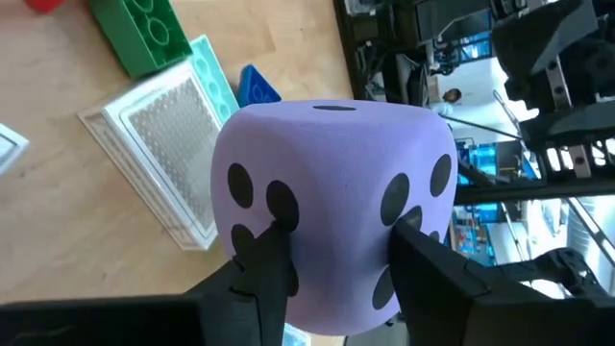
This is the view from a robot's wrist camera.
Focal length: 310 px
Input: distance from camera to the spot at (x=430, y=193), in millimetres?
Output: 108 millimetres.
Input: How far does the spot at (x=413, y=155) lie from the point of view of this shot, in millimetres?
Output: 94 millimetres.
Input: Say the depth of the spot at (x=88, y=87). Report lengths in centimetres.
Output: 14.3 centimetres.
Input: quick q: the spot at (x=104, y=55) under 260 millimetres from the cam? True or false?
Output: True.
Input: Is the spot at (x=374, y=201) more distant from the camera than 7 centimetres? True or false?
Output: True.
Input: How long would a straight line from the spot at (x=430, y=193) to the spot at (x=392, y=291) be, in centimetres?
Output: 3.6 centimetres.
